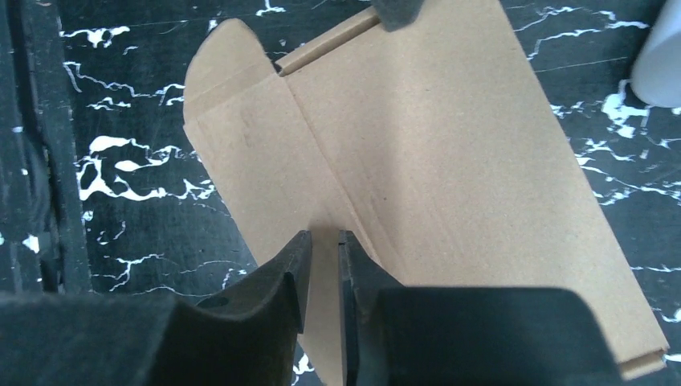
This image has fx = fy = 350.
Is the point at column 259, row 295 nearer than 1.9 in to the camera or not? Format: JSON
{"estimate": false}

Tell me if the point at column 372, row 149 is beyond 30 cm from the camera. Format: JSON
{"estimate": false}

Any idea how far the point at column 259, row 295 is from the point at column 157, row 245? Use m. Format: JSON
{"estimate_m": 0.17}

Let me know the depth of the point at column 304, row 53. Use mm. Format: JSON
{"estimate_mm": 147}

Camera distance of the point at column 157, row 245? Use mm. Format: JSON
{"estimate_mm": 216}

